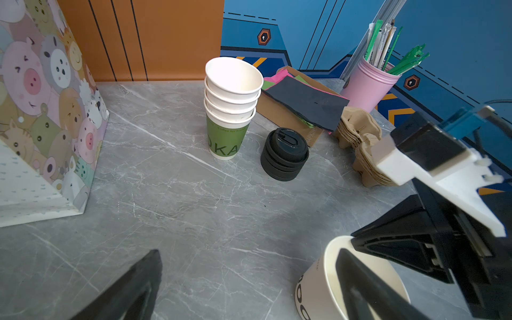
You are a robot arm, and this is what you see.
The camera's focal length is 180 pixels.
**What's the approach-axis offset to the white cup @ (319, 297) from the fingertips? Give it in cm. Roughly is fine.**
4

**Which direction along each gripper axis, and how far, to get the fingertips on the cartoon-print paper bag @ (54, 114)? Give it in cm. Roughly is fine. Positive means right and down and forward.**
[-22, -4, 15]

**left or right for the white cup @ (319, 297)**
right

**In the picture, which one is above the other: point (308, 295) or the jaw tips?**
the jaw tips

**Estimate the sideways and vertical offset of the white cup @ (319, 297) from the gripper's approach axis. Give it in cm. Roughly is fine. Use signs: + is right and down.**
[7, 12]

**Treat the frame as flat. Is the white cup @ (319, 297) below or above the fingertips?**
below

